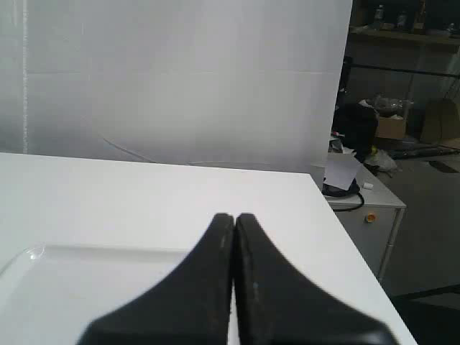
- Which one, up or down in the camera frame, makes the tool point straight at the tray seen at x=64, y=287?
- down
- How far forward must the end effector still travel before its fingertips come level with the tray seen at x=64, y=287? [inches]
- 8.3 inches
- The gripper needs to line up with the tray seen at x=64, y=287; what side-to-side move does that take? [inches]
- 6.9 inches to the left
